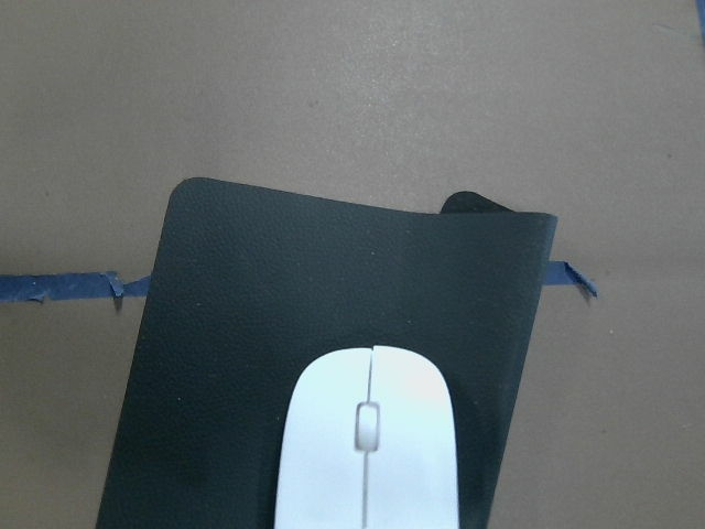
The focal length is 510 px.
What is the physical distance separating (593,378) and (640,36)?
16.3cm

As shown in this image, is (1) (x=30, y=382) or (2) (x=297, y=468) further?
(1) (x=30, y=382)

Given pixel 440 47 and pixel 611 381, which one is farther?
pixel 440 47

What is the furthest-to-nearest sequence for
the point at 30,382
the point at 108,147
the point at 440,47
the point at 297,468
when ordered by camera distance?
the point at 440,47 > the point at 108,147 > the point at 30,382 > the point at 297,468

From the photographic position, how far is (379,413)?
0.156m

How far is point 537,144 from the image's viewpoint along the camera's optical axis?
0.737 feet

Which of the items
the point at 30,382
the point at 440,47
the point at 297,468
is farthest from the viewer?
the point at 440,47

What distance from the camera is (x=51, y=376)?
0.604 ft

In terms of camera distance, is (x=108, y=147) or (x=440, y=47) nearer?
(x=108, y=147)

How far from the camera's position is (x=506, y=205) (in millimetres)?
217

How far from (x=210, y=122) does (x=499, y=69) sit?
129 millimetres

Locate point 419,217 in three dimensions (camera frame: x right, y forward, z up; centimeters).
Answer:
(2.7, 21.1, 2.0)

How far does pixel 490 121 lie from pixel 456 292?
79 millimetres

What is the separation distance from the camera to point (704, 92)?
240 millimetres

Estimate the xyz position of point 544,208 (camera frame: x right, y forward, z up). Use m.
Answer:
(0.082, 0.219, 0.025)

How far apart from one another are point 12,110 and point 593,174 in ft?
0.795

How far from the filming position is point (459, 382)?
197mm

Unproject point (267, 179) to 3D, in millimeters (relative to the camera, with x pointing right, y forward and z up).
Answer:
(-35, 208, 36)

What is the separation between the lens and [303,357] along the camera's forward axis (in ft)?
0.638

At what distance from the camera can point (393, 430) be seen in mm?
154

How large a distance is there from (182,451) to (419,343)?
95mm

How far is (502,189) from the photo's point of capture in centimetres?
21.8

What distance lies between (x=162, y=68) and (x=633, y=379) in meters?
0.232
